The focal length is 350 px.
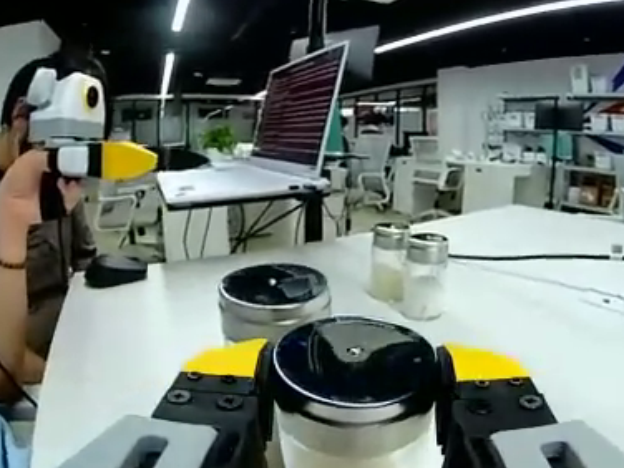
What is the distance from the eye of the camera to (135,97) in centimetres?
474.0

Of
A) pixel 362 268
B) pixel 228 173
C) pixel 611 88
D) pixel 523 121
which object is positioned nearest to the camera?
pixel 362 268

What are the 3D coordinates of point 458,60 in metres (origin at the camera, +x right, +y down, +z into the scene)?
(2.279, -2.709, 4.669)

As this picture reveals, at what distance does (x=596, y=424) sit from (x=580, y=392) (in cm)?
4.1

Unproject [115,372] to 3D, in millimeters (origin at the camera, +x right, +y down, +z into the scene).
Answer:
(-174, 125, 255)

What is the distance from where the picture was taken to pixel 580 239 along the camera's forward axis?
0.59 m

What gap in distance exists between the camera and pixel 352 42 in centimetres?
173.0

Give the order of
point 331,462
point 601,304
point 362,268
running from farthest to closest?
point 362,268
point 601,304
point 331,462

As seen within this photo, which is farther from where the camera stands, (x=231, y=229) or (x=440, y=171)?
(x=440, y=171)

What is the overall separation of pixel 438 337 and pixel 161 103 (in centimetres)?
543.8

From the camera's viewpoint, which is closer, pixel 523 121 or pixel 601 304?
pixel 601 304

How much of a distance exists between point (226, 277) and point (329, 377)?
9.3 cm

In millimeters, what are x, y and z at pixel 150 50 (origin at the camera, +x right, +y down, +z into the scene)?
(-2548, -2637, 4367)

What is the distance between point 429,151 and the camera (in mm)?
3543

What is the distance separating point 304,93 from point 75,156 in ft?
1.58

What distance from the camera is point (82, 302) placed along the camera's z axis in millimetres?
369

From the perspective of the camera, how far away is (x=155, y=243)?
2377mm

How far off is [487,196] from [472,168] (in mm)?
316

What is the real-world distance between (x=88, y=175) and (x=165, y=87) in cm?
535.2

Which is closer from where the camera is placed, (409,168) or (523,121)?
(409,168)

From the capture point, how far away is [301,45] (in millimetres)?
1794

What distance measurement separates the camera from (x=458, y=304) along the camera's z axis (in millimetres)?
388

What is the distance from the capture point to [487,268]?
1.620ft
